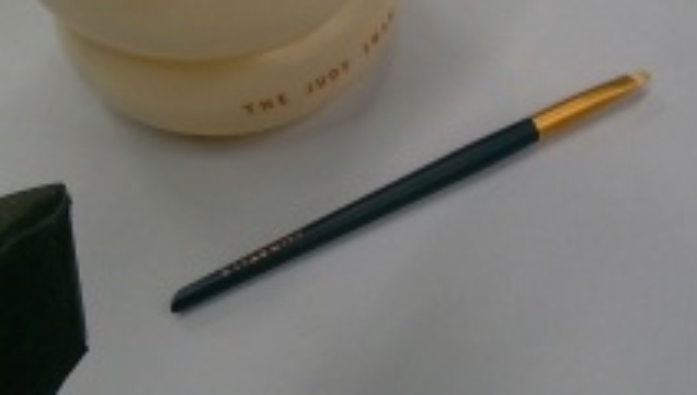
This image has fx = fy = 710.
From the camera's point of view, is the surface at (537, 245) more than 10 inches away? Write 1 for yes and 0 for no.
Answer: 0
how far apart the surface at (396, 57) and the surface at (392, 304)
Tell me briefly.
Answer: Roughly 3.2 inches.
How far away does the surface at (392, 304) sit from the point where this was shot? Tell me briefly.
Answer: 7.0 inches.
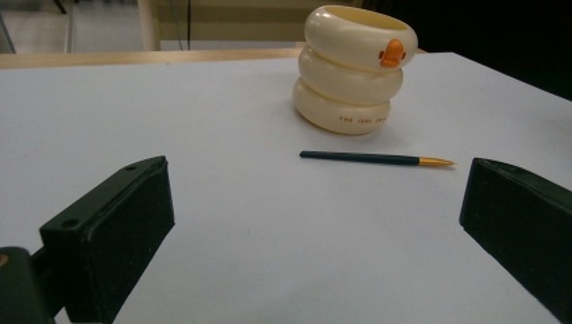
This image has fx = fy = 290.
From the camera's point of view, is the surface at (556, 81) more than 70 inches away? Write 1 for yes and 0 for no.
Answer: 0
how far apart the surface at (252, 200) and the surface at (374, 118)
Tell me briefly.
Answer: Roughly 5.8 inches.
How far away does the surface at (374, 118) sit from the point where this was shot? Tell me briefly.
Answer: 10.8 inches.
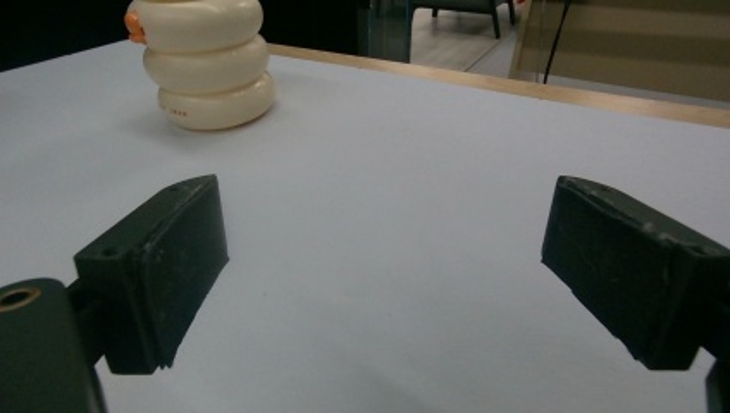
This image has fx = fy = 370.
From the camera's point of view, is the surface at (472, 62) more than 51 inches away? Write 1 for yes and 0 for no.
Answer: 1
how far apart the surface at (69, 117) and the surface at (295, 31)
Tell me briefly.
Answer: Roughly 40.9 inches.
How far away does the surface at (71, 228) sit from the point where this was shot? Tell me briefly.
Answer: 9.0 inches.
